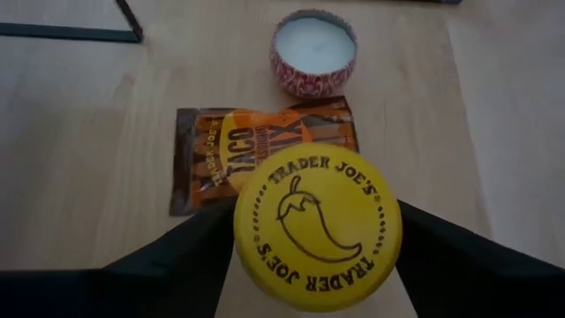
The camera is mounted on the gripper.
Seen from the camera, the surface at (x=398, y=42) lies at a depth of 248 mm.
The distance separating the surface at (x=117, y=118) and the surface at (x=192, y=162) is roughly 69 mm.
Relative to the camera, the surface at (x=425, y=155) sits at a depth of 212 mm.
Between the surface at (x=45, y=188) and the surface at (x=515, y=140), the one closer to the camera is the surface at (x=45, y=188).
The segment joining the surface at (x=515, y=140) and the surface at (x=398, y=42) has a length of 121 mm.
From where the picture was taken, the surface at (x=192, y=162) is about 199 mm away.
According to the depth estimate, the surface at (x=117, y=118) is 211 mm from the camera.
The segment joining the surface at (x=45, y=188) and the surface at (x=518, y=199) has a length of 330 mm.
